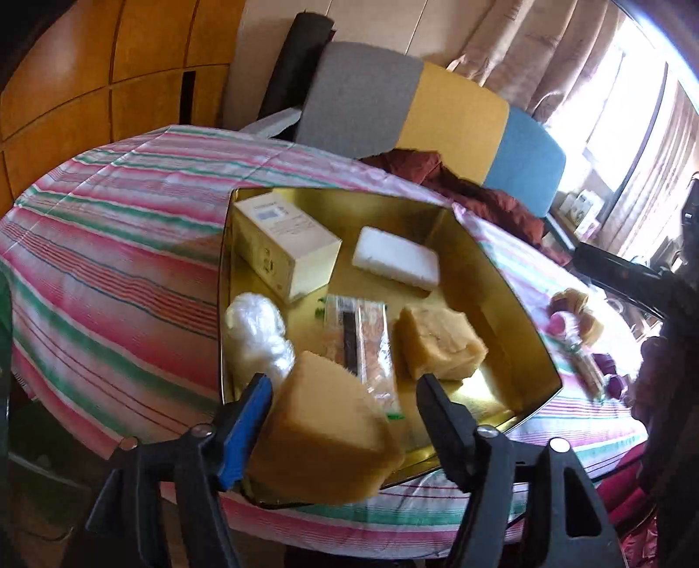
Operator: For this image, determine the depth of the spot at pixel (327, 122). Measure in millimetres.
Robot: 841 millimetres
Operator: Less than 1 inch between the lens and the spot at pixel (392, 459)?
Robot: nope
